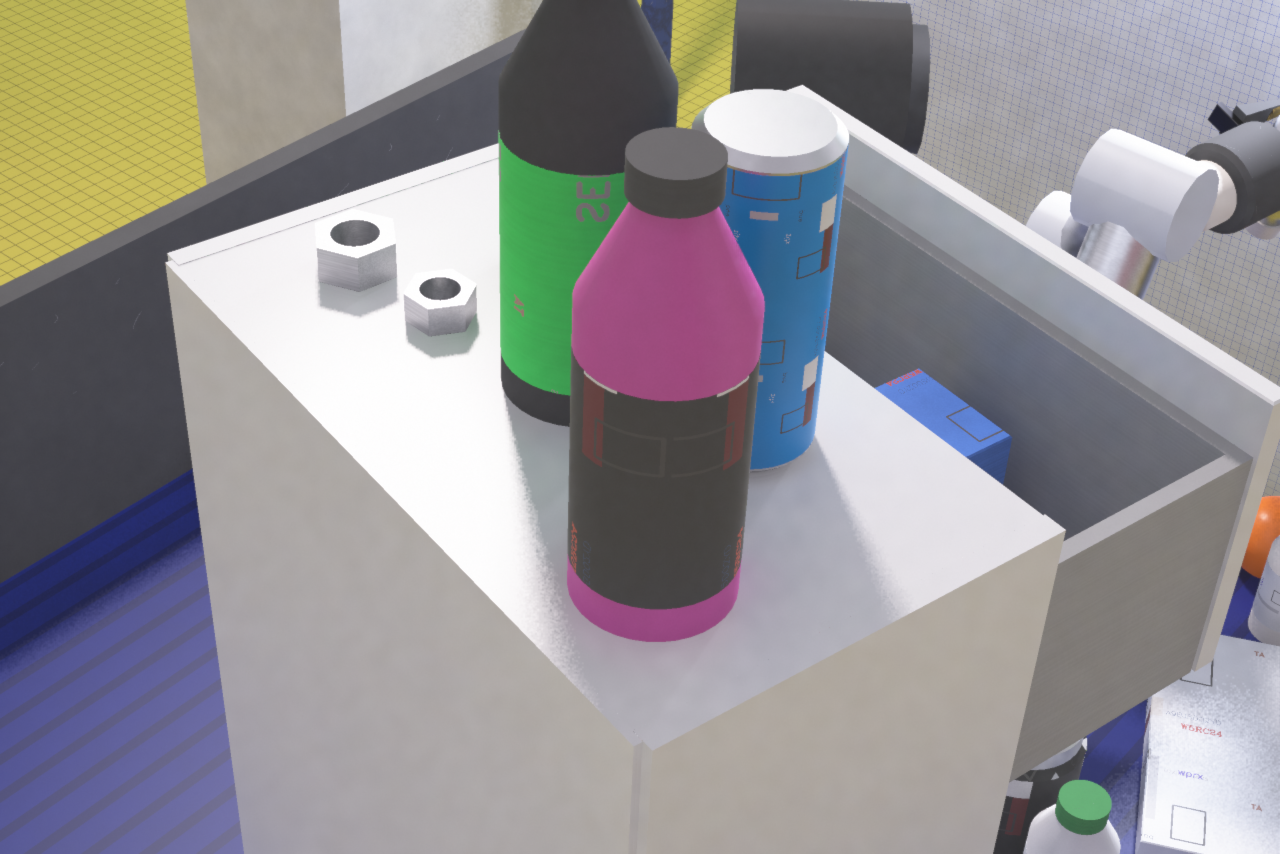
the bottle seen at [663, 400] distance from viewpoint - 0.60 m.
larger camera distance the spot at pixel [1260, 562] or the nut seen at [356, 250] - The spot at pixel [1260, 562].
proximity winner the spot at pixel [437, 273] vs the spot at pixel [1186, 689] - The spot at pixel [437, 273].
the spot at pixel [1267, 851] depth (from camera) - 1.23 m.
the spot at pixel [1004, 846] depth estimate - 1.21 m.
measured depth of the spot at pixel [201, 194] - 1.41 m.
